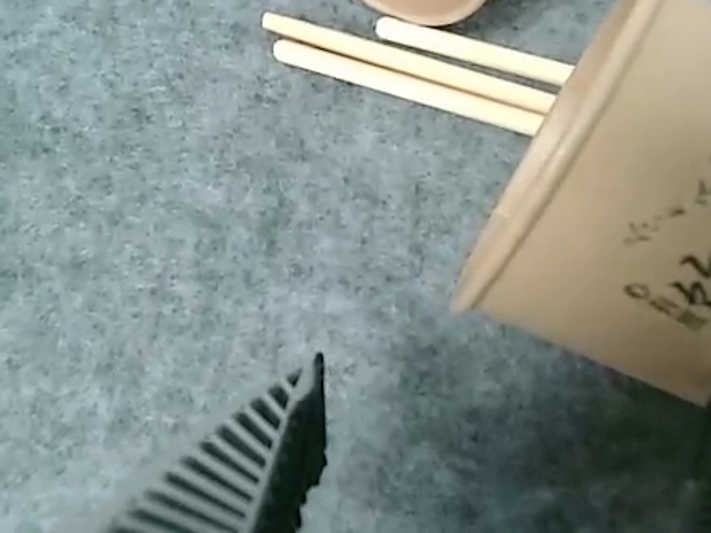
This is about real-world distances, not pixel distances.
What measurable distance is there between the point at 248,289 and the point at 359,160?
0.129 feet

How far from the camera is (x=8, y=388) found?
164 mm

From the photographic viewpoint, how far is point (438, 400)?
153 mm

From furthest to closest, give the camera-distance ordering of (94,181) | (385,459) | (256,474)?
(94,181) → (385,459) → (256,474)

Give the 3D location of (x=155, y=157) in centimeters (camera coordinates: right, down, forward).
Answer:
(-4.8, -2.6, 17.5)

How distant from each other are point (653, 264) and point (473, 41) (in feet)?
0.312

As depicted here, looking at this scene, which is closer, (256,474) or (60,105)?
(256,474)

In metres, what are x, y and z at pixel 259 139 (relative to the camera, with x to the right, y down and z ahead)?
(-0.023, -0.030, 0.173)

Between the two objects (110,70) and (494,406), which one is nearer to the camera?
(494,406)

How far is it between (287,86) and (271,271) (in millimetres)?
46

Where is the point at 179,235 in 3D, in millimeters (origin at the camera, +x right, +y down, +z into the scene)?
(-41, -7, 169)

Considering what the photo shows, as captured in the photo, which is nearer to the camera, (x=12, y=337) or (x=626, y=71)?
(x=626, y=71)

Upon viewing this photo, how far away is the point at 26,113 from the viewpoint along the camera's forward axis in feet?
0.595

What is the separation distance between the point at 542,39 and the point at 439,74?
2.7 centimetres

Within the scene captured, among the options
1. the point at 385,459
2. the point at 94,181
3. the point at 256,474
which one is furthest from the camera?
the point at 94,181

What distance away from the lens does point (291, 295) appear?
0.162m

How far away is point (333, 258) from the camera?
164mm

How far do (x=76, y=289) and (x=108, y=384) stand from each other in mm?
24

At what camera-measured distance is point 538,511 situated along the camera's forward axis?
0.478ft

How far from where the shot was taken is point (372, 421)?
0.154 meters

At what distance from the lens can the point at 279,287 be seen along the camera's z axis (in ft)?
0.536

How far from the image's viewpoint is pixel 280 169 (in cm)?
17.1

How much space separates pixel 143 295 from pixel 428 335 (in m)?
0.065
